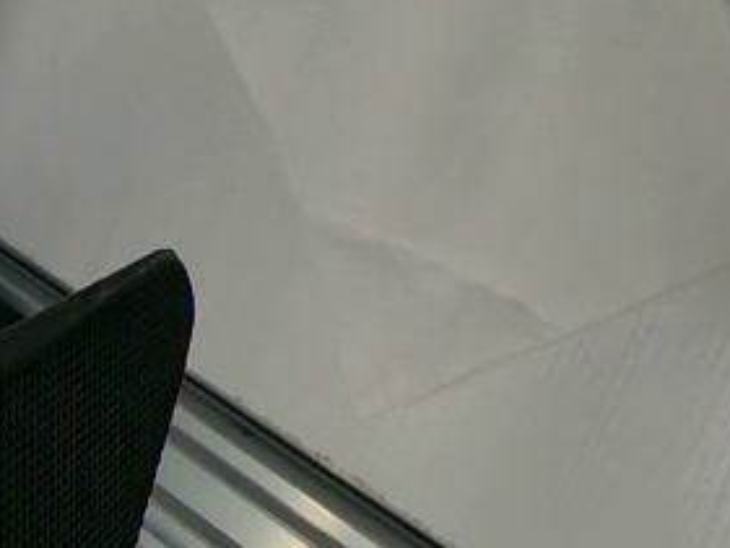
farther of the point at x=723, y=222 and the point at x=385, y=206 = The point at x=385, y=206.
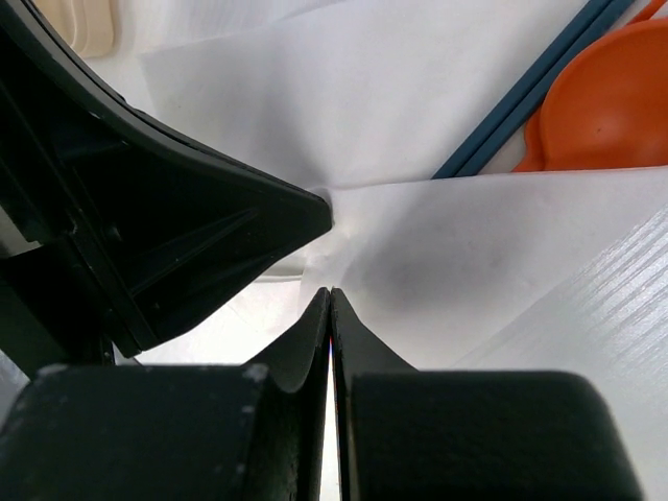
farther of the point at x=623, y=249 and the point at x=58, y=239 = The point at x=623, y=249.
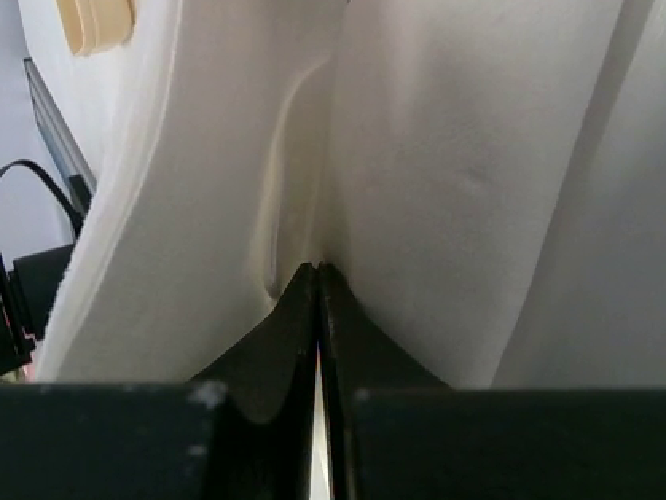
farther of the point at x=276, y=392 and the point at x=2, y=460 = The point at x=276, y=392.
